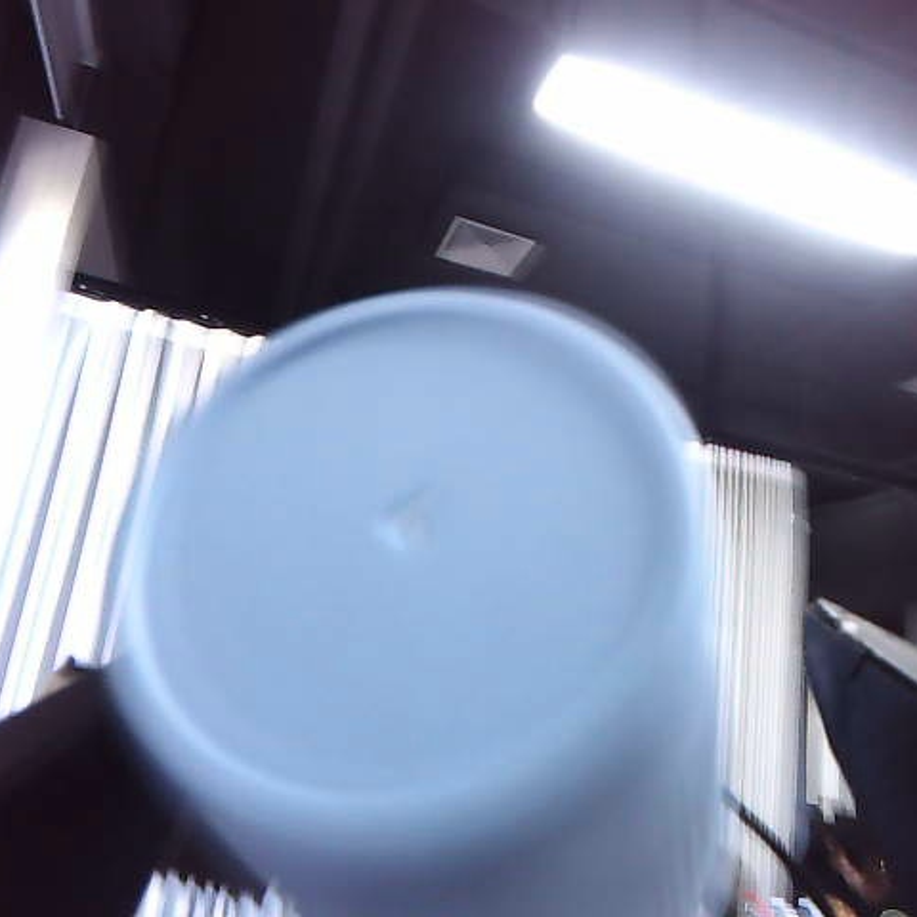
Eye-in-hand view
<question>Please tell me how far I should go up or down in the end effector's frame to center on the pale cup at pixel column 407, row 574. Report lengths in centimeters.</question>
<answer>3.1 cm up</answer>
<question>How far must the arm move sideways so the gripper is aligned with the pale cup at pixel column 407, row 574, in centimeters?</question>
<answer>1.1 cm left</answer>
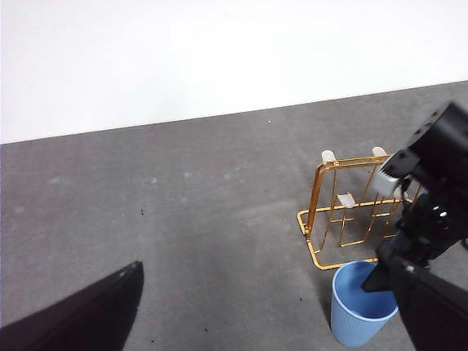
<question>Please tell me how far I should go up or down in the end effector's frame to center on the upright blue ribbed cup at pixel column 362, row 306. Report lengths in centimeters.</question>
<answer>25.9 cm down</answer>
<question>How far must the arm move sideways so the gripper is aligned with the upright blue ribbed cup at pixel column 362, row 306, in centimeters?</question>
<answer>13.4 cm right</answer>
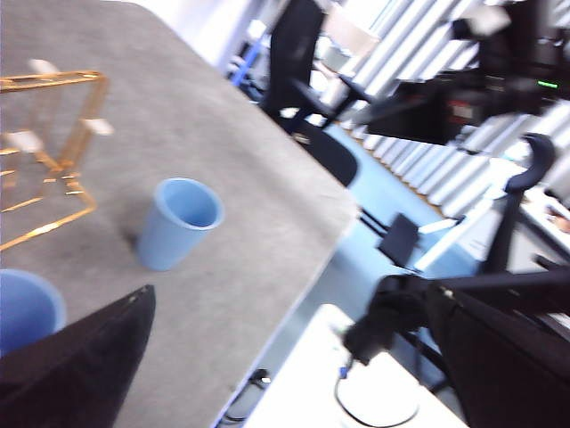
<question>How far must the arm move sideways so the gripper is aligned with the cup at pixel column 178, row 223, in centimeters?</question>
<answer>13.2 cm left</answer>
